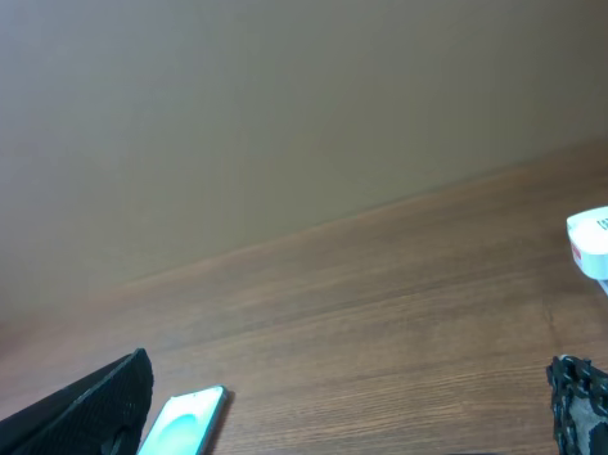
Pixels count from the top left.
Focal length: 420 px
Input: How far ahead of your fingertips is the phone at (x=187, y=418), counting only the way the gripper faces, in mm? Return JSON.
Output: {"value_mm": 191}
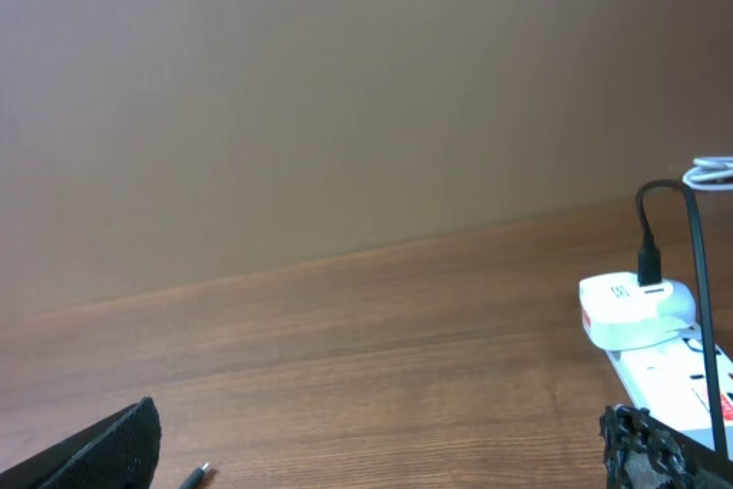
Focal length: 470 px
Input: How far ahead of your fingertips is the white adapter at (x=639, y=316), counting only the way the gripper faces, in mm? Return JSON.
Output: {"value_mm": 196}
